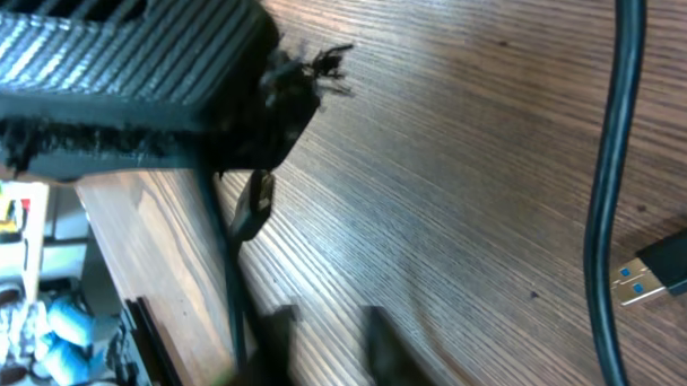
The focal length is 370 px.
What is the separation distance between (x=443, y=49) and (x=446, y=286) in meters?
0.111

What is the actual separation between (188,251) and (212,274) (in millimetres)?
52

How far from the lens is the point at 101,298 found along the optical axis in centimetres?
188.5

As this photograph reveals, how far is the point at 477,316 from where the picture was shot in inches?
6.32

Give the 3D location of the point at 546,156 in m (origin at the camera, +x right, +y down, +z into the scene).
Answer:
(0.078, -0.014, 0.143)

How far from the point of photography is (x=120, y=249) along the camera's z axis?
49.5 centimetres

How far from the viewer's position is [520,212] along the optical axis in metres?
0.149

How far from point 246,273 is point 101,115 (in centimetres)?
25.0

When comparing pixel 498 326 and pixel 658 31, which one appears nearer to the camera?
pixel 658 31

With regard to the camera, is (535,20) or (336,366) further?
(336,366)

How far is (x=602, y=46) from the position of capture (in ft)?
0.429

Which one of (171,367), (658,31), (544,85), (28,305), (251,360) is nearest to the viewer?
(251,360)

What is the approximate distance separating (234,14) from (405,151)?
0.486ft

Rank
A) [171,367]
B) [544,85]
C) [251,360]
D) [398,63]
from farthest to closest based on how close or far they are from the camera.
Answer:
[171,367] → [398,63] → [544,85] → [251,360]

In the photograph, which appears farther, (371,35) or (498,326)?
(371,35)

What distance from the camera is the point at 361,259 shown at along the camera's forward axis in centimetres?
20.5

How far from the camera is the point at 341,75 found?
8.50 inches

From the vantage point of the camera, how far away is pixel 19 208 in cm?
166.8

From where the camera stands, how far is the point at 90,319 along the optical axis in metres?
1.770

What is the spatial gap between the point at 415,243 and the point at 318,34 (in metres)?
0.144

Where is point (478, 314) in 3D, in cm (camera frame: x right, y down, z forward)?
(5.8, 5.3, 16.0)

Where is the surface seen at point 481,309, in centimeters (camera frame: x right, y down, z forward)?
(5.9, 5.0, 15.9)

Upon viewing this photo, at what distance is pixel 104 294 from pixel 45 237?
0.402m
